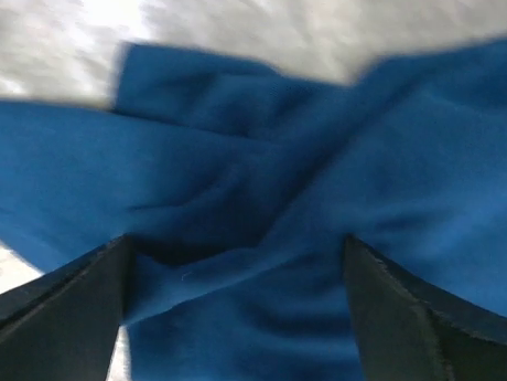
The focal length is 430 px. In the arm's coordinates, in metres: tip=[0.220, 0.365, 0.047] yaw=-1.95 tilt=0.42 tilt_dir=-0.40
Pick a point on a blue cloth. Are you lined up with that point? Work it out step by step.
Blue cloth: pixel (452, 158)
Going straight down, the gripper lands at: (235, 244)
Gap right in the picture ≈ 0.070 m
Gap up in the picture ≈ 0.032 m
Picture right, in the arm's axes = (cos(yaw), sin(yaw)) = (cos(-1.95), sin(-1.95)) = (-0.370, -0.929)
Picture up, in the arm's axes = (-sin(yaw), cos(yaw)) = (0.929, -0.370)
Move = gap right × picture right + gap up × picture up = 0.070 × (-0.370, -0.929) + 0.032 × (0.929, -0.370) = (0.004, -0.077) m
Goal = tip + move = (0.220, 0.365) + (0.004, -0.077) = (0.224, 0.288) m
Distance to move = √(0.004² + (-0.077)²) = 0.077 m
Lined up (within 0.02 m)? 0.077 ≥ 0.02, so no
